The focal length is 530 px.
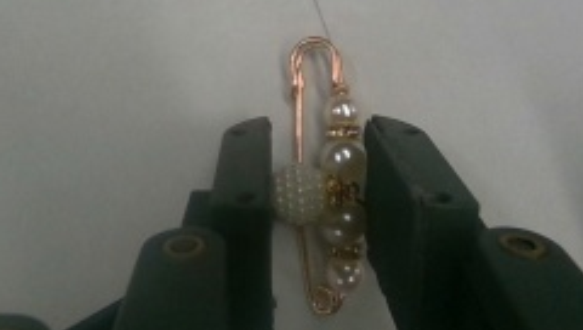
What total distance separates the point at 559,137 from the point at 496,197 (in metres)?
0.020

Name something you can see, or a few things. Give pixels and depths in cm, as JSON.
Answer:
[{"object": "gold safety-pin brooch", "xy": [331, 195], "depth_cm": 9.4}]

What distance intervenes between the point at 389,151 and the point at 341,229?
18 millimetres

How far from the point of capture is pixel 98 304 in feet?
0.354

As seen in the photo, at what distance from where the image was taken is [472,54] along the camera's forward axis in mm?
119

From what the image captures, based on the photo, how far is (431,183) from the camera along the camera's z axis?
0.248 ft

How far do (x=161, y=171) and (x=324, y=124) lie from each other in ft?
0.118

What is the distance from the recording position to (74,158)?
0.360 ft

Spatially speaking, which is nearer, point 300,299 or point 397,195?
point 397,195

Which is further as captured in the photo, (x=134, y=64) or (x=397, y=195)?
(x=134, y=64)

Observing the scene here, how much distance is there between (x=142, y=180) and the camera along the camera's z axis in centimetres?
11.1

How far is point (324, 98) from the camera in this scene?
11.5 centimetres

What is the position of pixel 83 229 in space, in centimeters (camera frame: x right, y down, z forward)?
(-4.3, 1.3, 10.9)

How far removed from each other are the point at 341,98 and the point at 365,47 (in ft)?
0.044

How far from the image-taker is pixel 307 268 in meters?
0.111

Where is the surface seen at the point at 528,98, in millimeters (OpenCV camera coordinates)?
(53, -15, 119)

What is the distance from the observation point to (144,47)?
11.3cm
